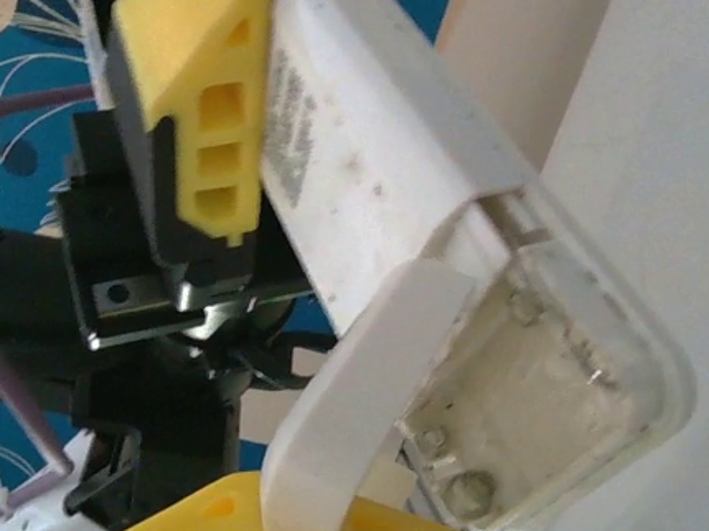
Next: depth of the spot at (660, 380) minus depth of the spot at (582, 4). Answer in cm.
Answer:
around -58.9 cm
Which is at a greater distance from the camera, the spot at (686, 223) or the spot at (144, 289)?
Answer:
the spot at (686, 223)
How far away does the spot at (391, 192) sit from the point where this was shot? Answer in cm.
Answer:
around 10.0 cm
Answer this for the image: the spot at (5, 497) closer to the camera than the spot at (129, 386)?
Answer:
no
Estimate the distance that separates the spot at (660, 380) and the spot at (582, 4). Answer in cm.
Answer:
around 67.7 cm
